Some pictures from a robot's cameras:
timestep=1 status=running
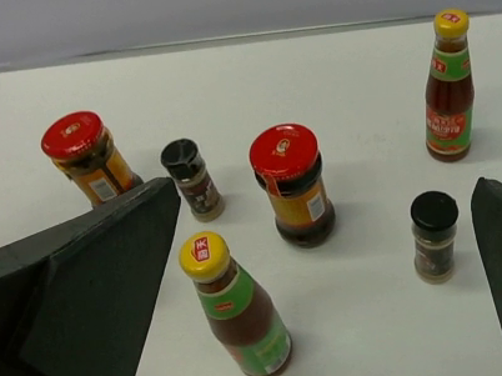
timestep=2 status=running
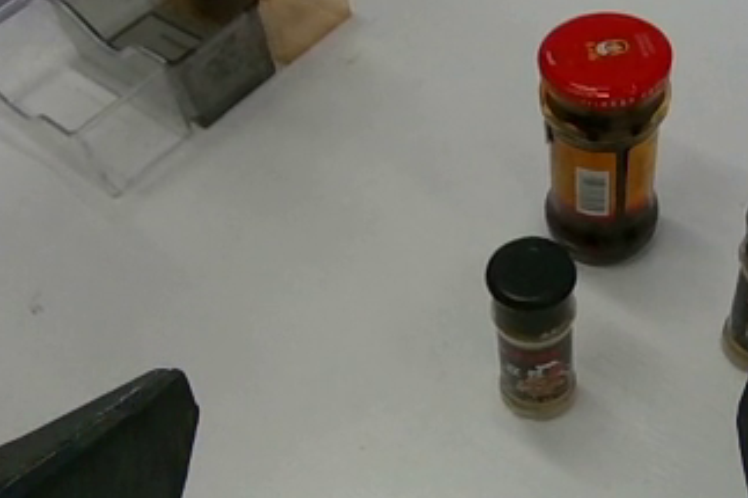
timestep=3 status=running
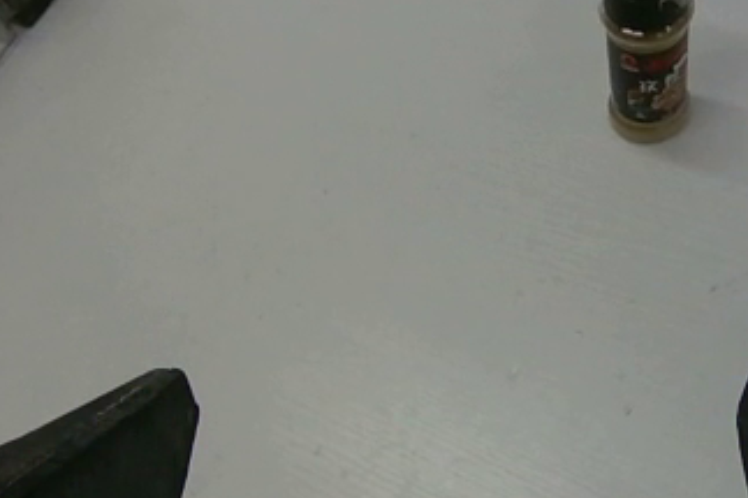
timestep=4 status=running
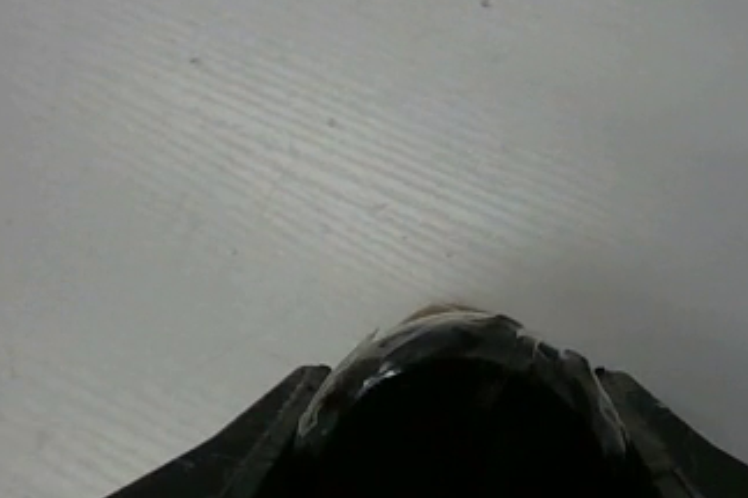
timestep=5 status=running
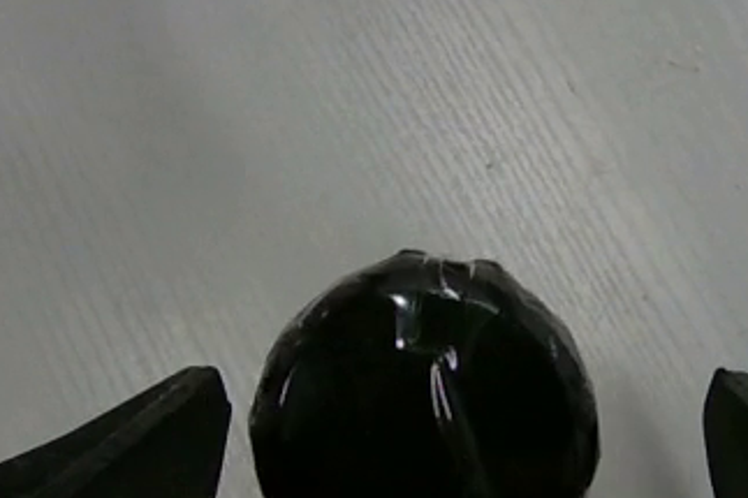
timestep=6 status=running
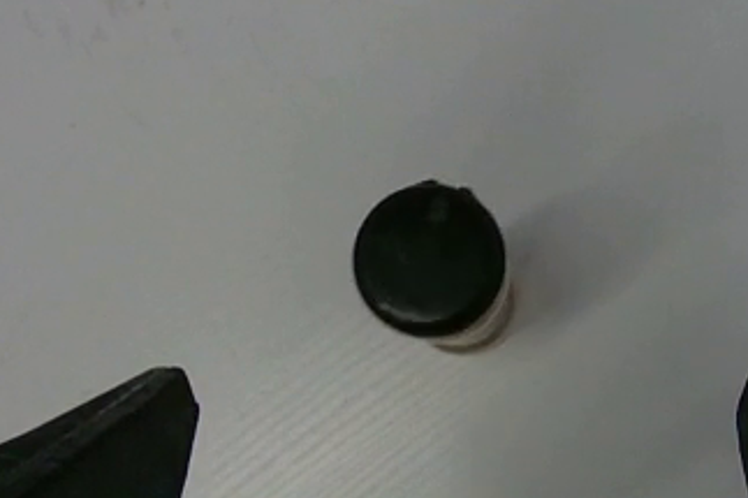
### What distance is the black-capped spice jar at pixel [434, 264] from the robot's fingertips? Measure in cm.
Close to 9.3cm.

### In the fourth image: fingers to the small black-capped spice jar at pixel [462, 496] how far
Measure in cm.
4.8cm from the fingertips.

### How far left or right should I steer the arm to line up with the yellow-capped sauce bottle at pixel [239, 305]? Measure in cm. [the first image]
6.1cm left, more or less.

